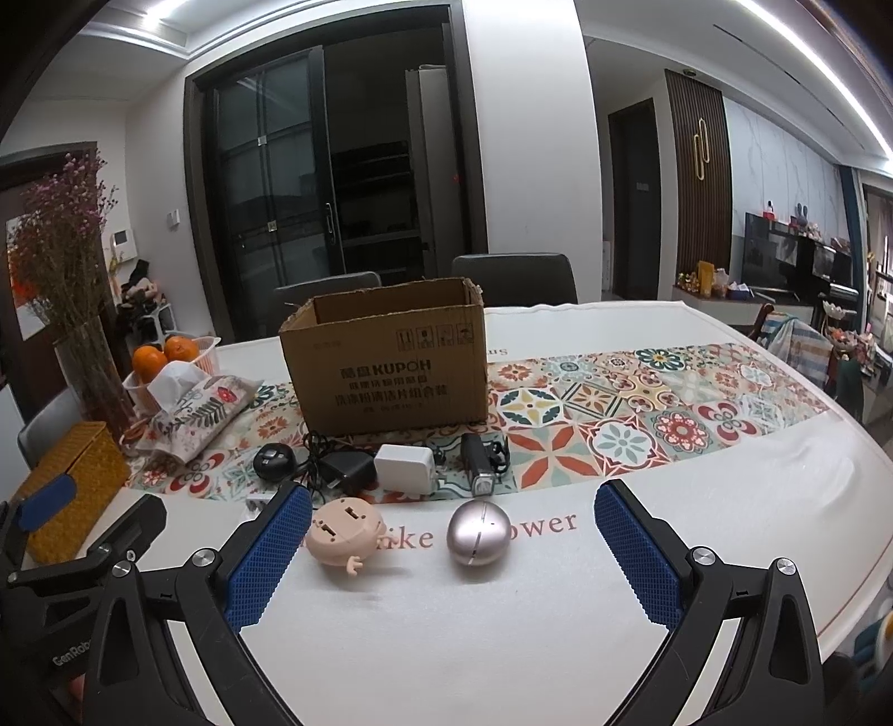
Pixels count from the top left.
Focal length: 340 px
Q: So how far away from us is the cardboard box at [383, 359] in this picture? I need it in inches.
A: 14.5
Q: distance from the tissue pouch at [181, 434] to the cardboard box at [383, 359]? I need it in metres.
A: 0.313
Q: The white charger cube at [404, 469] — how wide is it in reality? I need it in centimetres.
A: 5.8
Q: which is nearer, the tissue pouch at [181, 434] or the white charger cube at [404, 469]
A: white charger cube
